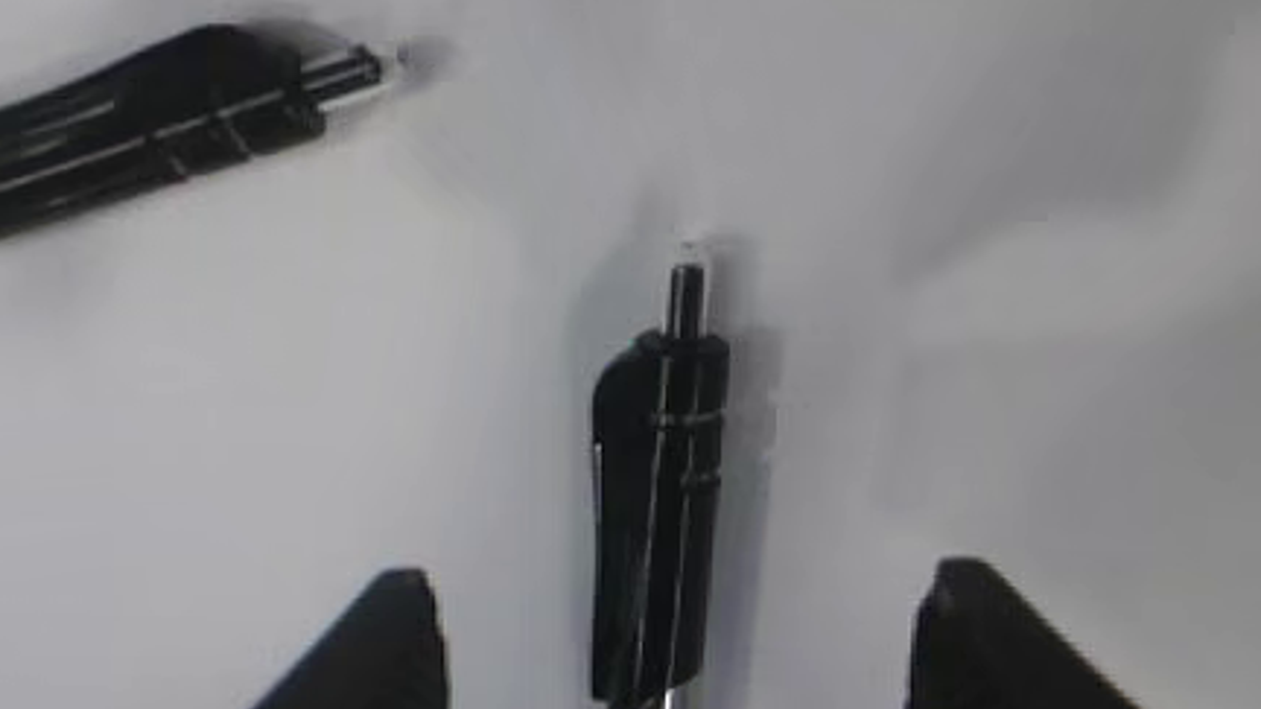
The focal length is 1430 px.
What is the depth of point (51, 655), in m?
0.187
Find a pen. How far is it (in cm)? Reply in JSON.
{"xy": [658, 407], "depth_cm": 16.5}
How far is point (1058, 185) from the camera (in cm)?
16.6
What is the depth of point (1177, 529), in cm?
17.5
